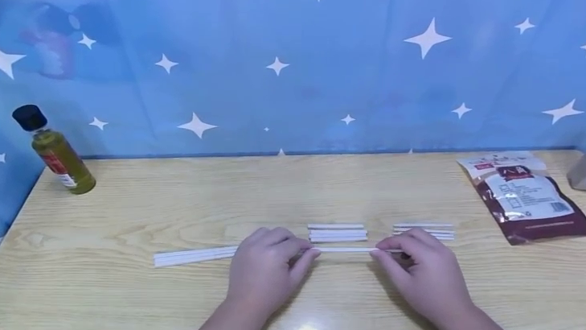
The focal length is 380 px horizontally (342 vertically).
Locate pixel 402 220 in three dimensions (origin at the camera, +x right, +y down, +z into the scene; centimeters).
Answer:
(17.4, 9.7, 60.2)

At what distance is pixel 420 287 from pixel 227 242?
0.281m

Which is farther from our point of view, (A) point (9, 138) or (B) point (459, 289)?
(A) point (9, 138)

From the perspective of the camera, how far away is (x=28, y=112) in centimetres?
51.6

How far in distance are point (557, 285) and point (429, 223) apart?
0.601ft

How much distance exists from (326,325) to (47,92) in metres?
0.564

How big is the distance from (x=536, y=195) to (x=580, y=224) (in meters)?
0.076

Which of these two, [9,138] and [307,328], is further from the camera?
[9,138]

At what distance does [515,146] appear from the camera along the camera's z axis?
0.706m

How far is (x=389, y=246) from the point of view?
0.512 m

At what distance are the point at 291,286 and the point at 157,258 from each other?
0.694 feet

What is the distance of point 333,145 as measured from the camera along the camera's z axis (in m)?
0.691

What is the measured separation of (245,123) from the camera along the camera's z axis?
635 mm

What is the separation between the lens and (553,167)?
0.680m

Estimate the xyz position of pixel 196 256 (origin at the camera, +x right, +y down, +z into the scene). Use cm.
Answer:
(-14.2, 15.0, 56.0)

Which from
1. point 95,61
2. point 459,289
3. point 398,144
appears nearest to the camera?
point 459,289

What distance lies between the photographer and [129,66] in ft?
1.809

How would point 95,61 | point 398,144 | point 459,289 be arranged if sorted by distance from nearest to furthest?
1. point 459,289
2. point 95,61
3. point 398,144

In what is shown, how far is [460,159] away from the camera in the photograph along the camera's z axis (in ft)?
2.237

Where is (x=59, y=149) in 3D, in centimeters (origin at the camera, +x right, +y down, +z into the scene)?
(-35.5, -2.6, 57.5)

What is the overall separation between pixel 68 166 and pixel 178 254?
23.7cm

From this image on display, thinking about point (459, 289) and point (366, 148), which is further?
point (366, 148)

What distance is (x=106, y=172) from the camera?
67.7 cm
